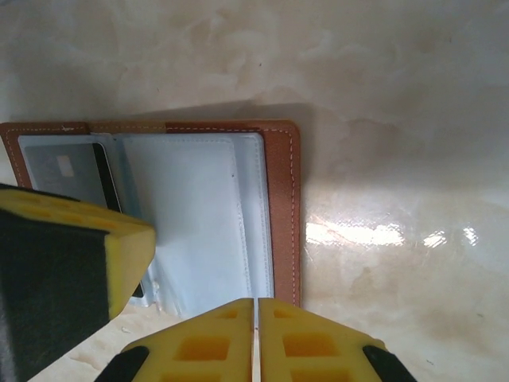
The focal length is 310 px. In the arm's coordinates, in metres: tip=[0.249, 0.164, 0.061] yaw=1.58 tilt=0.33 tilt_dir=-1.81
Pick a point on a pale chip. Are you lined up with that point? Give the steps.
Pale chip: at (65, 172)
Where the gripper would land: (291, 236)
Gap right in the image ≈ -0.114 m
Gap up in the image ≈ 0.021 m
Image right, in the arm's axes = (cos(yaw), sin(yaw)) = (cos(1.58), sin(1.58)) = (-0.009, 1.000)
Image up, in the arm's axes = (-sin(yaw), cos(yaw)) = (-1.000, -0.009)
Move = gap right × image right + gap up × image up = -0.114 × (-0.009, 1.000) + 0.021 × (-1.000, -0.009) = (-0.020, -0.114) m
New position = tip + move = (0.249, 0.164) + (-0.020, -0.114) = (0.229, 0.050) m
Distance to move = √((-0.020)² + (-0.114)²) = 0.116 m
Lined up (within 0.02 m)? 0.116 ≥ 0.02, so no
